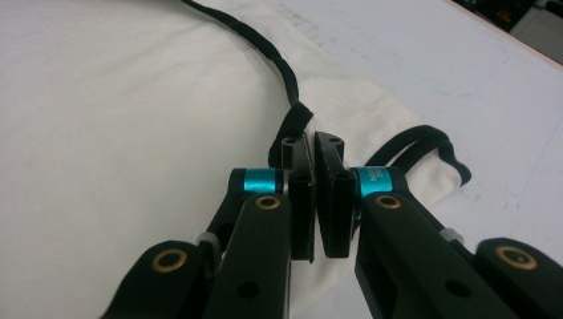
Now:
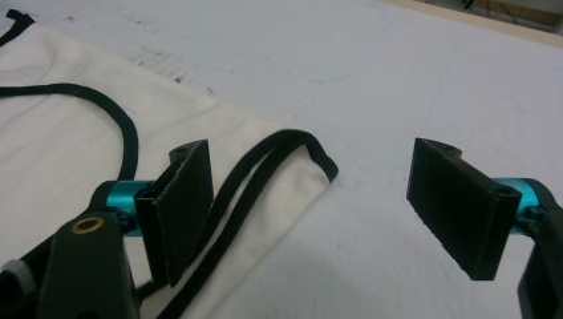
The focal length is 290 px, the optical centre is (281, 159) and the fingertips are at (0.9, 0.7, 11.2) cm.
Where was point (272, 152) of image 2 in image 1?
[417, 142]
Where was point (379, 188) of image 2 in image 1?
[496, 206]
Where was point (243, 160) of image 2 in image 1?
[392, 140]
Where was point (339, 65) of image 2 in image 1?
[462, 83]
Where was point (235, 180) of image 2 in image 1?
[387, 155]
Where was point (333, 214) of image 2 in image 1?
[459, 215]
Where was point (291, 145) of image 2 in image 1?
[434, 142]
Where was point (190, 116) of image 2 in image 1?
[341, 76]
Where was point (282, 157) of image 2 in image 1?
[426, 150]
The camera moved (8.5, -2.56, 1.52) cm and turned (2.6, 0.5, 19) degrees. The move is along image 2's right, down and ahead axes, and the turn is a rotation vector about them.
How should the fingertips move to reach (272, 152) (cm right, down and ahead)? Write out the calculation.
Same point in image 1: (417, 142)
Lens distortion: small
Corrected for the turn = (417, 142) rotated by (-2.6, -0.5, -19) degrees = (403, 112)
Parallax in x = 403 - 272 = 131 px
Pixels from centre = 403 - 281 = 122 px
Depth = (focal length · move right - pixels from centre · move ahead) / parallax = (290 · 8.5 - 122 · 1.52) / 131 = (2465 - 185.44) / 131 = 2279.56 / 131 = 17.4 cm
Right of the camera = (x - centre x) · depth / focal length = (272 - 281) · 17.4 / 290 = -0.5 cm
Down from the camera = (y - centre y) · depth / focal length = (152 - 159) · 17.4 / 290 = -0.4 cm
Offset = (right, down, depth) - fingertips = (-0.5, -0.4, 17.4) - (0.9, 0.7, 11.2) = (-1.4, -1.1, 6.2) cm
If I closed now, would that point be between the fingertips? no
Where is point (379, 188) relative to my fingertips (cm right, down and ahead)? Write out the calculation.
Same point in image 1: (496, 206)
Lens distortion: small
Corrected for the turn = (496, 206) rotated by (-2.6, -0.5, -19) degrees = (498, 147)
Parallax in x = 498 - 379 = 119 px
Pixels from centre = 498 - 281 = 217 px
Depth = (focal length · move right - pixels from centre · move ahead) / parallax = (290 · 8.5 - 217 · 1.52) / 119 = (2465 - 329.84) / 119 = 2135.16 / 119 = 17.9 cm
Right of the camera = (x - centre x) · depth / focal length = (379 - 281) · 17.9 / 290 = 6.0 cm
Down from the camera = (y - centre y) · depth / focal length = (188 - 159) · 17.9 / 290 = 1.8 cm
Offset = (right, down, depth) - fingertips = (6.0, 1.8, 17.9) - (0.9, 0.7, 11.2) = (5.1, 1.1, 6.7) cm
If I closed now, would that point be between the fingertips? no
